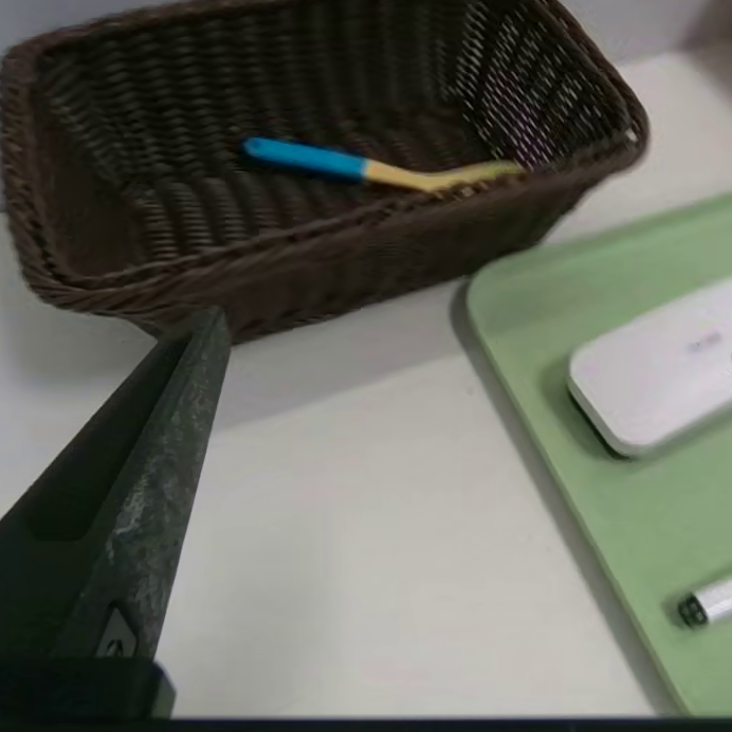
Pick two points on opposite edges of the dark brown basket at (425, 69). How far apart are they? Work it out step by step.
Real size ≈ 29.7 cm
Edge pixels: (7, 208), (632, 94)
Size in the image = √((632 - 7)² + (208 - 94)²) = 635 px
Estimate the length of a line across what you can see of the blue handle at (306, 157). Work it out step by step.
Real size ≈ 7.8 cm
Edge pixels: (244, 145), (363, 169)
Size in the image = √((363 - 244)² + (169 - 145)²) = 121 px
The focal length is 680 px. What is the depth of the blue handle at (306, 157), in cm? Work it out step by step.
Distance from the camera = focal length · real size / size in the image = 680 · 7.8 / 121 = 43.8 cm
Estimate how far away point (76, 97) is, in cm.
37.4
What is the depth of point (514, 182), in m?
0.31
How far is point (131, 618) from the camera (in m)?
0.08
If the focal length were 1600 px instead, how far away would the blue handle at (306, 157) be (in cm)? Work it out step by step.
Distance from the camera = focal length · real size / size in the image = 1600 · 7.8 / 121 = 103.1 cm
